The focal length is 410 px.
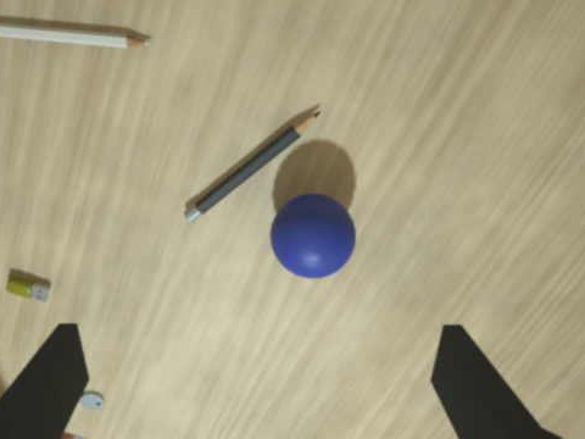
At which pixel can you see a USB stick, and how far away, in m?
[27, 288], 0.298 m

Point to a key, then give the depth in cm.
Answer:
[92,400], 35.5 cm

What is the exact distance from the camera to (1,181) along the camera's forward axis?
27.4cm

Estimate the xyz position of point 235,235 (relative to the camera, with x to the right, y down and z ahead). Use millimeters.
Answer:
(-42, 12, 306)

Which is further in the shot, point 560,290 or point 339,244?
point 560,290

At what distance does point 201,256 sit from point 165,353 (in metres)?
0.100

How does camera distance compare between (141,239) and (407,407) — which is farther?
(407,407)

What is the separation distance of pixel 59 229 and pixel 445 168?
0.922 ft

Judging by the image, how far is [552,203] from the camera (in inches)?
12.45

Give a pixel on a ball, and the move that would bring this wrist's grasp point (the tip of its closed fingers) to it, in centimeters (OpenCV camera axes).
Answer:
(312, 235), offset (2.1, -2.7, 13.8)

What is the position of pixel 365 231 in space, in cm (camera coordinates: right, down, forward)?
(5.3, 0.9, 31.3)

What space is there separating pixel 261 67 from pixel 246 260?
139 mm

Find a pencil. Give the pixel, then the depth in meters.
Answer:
[249, 168], 0.276 meters

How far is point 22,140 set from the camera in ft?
0.868

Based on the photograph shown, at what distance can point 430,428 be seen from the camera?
402 mm

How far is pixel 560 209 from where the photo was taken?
319mm

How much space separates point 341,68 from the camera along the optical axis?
265mm

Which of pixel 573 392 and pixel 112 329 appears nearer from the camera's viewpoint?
pixel 112 329

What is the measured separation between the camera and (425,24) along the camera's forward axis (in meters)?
0.260

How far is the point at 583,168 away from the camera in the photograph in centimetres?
30.7

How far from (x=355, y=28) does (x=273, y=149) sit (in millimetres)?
88
